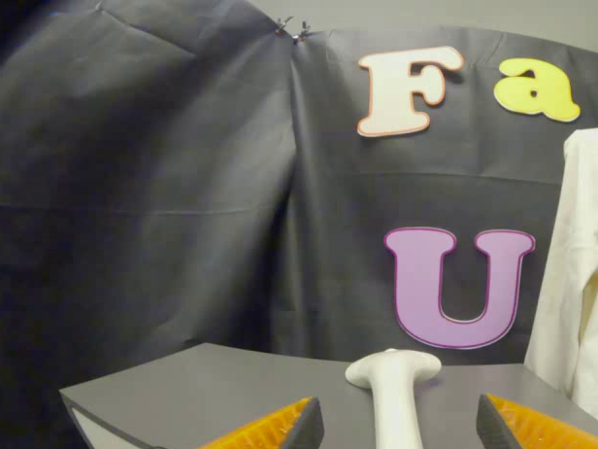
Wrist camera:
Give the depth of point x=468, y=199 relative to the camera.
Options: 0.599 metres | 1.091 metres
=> 0.599 metres
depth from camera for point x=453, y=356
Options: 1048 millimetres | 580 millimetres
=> 580 millimetres
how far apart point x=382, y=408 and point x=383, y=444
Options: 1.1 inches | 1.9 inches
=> 1.9 inches
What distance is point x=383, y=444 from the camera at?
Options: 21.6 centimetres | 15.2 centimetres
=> 15.2 centimetres
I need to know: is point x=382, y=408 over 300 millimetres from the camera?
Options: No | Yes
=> No
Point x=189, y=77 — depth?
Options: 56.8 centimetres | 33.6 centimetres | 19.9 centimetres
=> 56.8 centimetres
